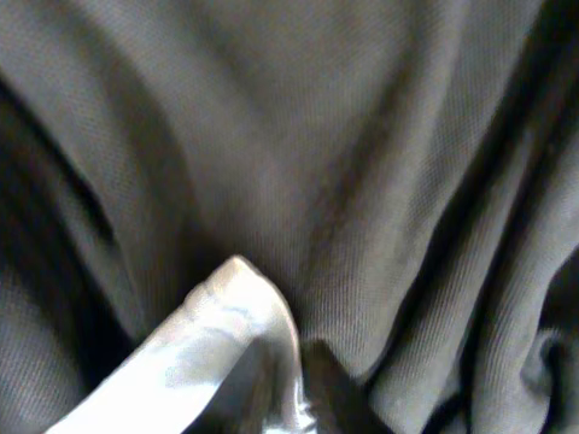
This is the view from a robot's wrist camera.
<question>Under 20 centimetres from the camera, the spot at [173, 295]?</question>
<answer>Yes</answer>
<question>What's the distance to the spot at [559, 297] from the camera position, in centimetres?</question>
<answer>~10.8 centimetres</answer>
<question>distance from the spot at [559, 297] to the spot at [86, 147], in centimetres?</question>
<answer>~12.4 centimetres</answer>
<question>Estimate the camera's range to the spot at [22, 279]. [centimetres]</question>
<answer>~7.2 centimetres</answer>
